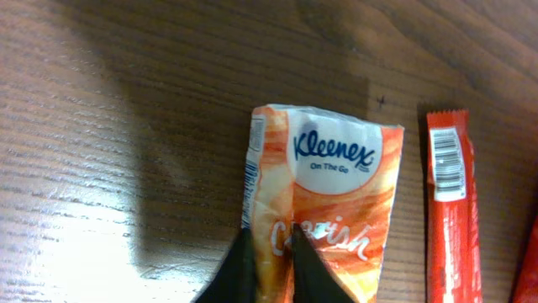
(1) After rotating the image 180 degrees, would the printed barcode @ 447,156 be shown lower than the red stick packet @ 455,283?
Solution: yes
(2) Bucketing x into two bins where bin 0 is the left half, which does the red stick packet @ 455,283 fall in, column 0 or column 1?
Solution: column 1
